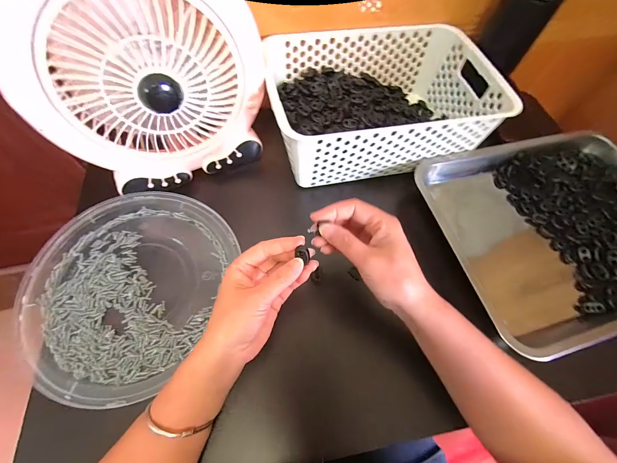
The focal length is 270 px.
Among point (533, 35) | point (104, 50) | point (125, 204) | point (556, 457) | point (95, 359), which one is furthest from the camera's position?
point (533, 35)

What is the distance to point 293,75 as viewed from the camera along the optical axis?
46.2 centimetres

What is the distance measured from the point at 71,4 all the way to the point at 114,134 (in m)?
0.125

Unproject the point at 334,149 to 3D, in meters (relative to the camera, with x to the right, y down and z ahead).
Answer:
(0.032, -0.101, 0.338)

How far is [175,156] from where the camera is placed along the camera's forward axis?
37.7 cm

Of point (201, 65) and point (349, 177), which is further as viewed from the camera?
point (349, 177)

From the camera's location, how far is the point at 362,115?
41.7 cm

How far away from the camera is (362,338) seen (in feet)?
1.504

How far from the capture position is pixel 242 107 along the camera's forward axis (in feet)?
1.209

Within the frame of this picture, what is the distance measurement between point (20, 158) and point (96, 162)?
74.05 inches

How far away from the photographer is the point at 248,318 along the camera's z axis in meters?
0.239

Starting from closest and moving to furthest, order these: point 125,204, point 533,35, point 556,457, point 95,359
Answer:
point 556,457, point 95,359, point 125,204, point 533,35

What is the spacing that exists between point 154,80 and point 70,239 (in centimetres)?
22.5

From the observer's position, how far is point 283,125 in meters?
0.318

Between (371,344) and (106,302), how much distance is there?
0.377 meters

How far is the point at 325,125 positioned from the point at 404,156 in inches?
4.77

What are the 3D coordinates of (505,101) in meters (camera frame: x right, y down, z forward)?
(0.271, -0.179, 0.378)

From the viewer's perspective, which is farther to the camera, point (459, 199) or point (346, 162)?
point (459, 199)

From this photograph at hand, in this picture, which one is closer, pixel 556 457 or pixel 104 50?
pixel 556 457

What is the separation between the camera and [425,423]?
40.2 centimetres

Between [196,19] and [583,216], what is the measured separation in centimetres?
56.7

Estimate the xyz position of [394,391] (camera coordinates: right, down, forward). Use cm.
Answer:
(13.5, 24.9, 42.9)

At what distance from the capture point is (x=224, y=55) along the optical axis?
1.028ft
